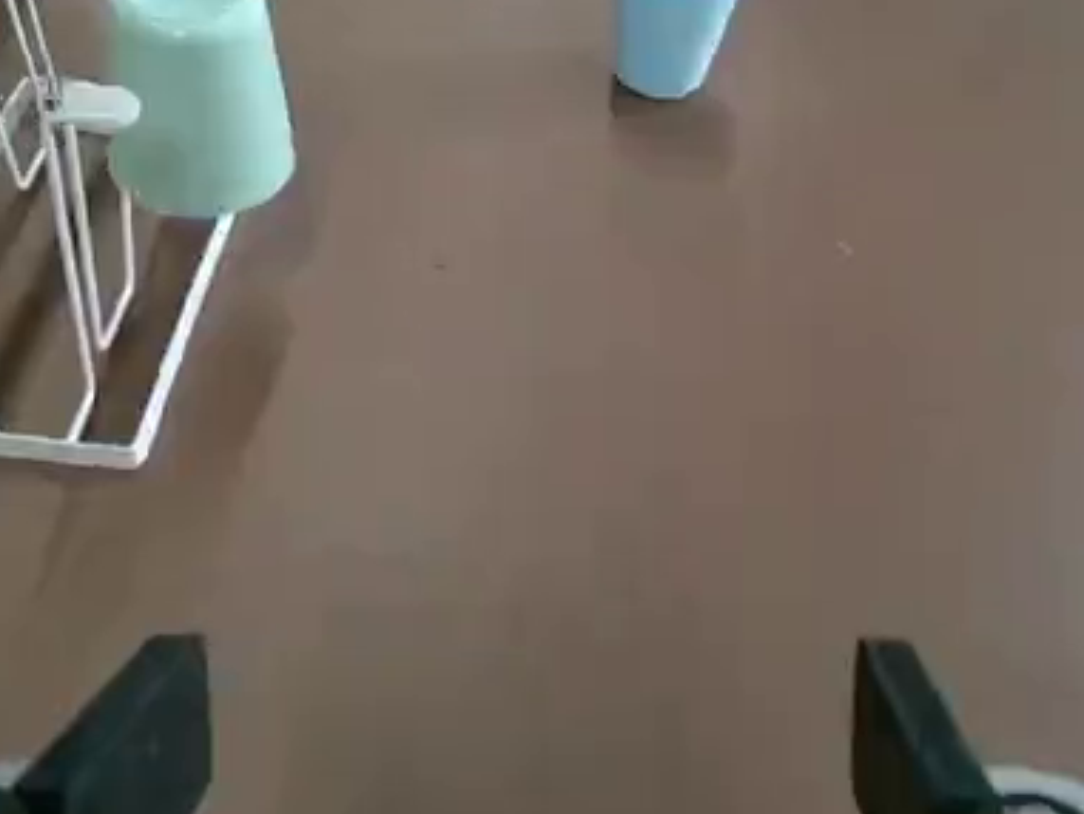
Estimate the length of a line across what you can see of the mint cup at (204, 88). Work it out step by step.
Physical size ≈ 5.8 cm
Opposite edges: (129, 88), (283, 88)
Size in pixels = 283 − 129 = 154 px
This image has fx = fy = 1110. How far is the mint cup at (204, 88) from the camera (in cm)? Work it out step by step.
Distance = focal length × physical size / size in pixels = 1110 × 5.8 / 154 = 41.8 cm
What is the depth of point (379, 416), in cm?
49.2
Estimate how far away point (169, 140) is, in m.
0.426
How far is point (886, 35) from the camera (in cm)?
76.9
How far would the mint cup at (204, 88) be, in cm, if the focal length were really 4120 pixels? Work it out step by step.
Distance = focal length × physical size / size in pixels = 4120 × 5.8 / 154 = 155.2 cm
